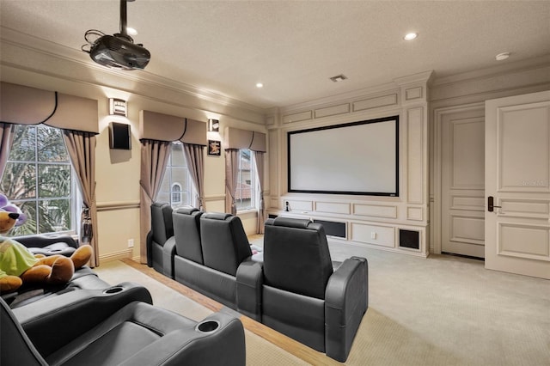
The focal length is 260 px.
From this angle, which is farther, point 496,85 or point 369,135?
point 369,135

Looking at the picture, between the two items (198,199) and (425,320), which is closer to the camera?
(425,320)

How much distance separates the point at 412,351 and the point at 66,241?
10.6 feet

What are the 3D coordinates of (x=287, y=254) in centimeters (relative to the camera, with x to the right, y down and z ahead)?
(9, 52, 192)

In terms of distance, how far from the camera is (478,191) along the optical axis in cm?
394

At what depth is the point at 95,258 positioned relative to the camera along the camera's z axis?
3.38 metres

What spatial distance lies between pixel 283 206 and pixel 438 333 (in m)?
4.02

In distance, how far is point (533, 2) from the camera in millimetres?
2342

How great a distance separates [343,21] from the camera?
2613 millimetres

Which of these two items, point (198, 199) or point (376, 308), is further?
point (198, 199)

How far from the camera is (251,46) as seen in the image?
10.2 feet

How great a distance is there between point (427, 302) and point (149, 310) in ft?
8.50

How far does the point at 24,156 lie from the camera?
3021 millimetres

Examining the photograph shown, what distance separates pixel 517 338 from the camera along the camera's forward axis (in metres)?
2.06

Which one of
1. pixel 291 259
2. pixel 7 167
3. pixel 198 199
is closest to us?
pixel 291 259

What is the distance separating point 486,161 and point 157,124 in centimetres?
464

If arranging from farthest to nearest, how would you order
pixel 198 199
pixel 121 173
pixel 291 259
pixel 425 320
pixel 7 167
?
pixel 198 199 > pixel 121 173 > pixel 7 167 > pixel 425 320 > pixel 291 259

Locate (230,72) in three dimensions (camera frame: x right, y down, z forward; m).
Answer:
(-0.65, -1.62, 3.89)

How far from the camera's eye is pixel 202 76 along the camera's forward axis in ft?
13.3

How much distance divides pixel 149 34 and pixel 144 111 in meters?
1.31

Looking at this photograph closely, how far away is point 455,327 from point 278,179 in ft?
13.8

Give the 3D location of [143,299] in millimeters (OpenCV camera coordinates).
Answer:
(-760, 671, 1526)

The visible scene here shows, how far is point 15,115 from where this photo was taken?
2729 millimetres
